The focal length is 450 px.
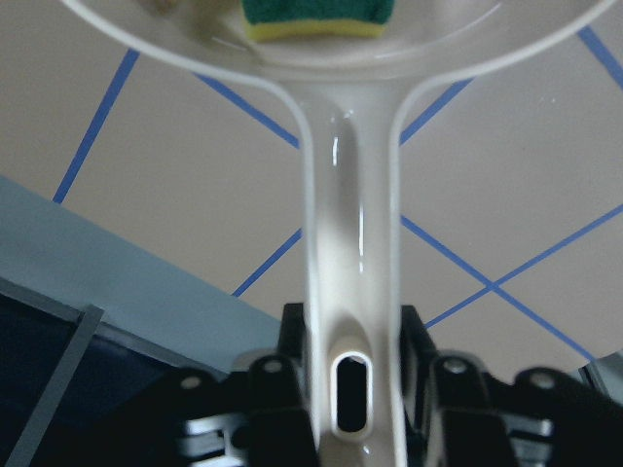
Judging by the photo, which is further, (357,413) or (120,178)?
(120,178)

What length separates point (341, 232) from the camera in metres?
0.144

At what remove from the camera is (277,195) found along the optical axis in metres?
0.470

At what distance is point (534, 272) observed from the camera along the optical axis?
511 millimetres

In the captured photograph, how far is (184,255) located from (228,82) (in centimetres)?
21.5

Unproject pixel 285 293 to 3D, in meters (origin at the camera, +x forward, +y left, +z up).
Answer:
(0.551, 0.037, -0.074)

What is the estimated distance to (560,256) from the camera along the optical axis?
1.627 feet

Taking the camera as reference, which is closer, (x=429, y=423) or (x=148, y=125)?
(x=429, y=423)

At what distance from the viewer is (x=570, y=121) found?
16.02 inches

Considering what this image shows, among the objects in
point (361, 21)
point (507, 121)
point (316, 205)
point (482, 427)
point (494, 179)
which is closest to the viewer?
point (482, 427)

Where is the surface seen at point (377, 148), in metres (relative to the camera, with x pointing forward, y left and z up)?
(0.144, -0.020, 0.027)

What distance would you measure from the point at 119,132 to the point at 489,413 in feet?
1.438

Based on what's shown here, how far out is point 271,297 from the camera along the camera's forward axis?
55.6 cm

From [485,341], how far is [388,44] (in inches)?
19.63

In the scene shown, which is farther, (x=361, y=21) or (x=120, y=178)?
(x=120, y=178)

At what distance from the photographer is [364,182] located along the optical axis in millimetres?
144

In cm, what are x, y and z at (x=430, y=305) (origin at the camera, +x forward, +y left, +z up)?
(55.0, -14.0, -8.9)

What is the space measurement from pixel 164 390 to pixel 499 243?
1.496 feet

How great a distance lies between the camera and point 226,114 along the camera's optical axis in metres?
0.422

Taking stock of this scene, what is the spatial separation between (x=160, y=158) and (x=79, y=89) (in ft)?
0.303

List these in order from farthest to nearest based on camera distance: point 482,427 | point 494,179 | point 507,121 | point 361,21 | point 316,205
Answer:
point 494,179 > point 507,121 > point 361,21 > point 316,205 > point 482,427

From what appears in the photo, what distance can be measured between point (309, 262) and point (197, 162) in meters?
0.338

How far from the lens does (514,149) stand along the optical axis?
426mm
